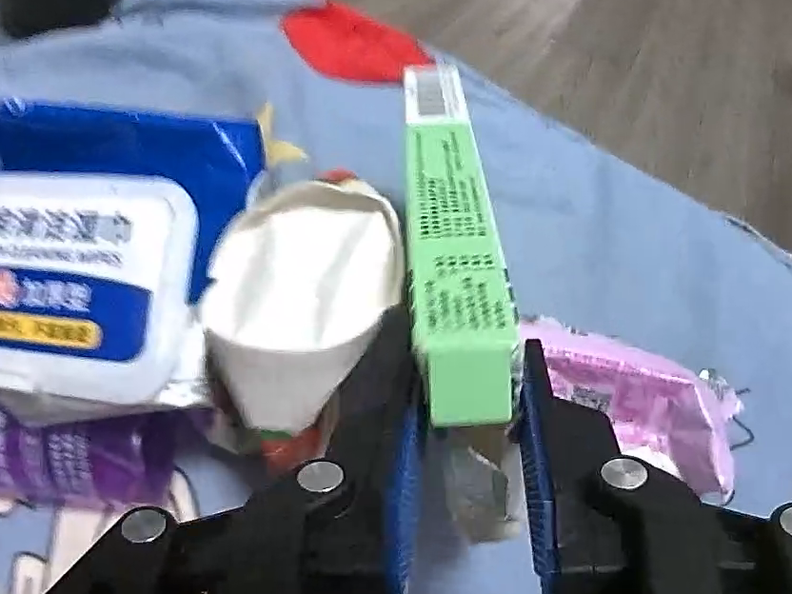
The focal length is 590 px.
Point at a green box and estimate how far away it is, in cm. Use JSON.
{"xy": [461, 289], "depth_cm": 10.5}
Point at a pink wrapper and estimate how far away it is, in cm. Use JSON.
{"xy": [666, 414], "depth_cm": 17.9}
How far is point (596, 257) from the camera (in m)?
0.241
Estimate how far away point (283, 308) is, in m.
0.119
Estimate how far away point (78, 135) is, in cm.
13.7
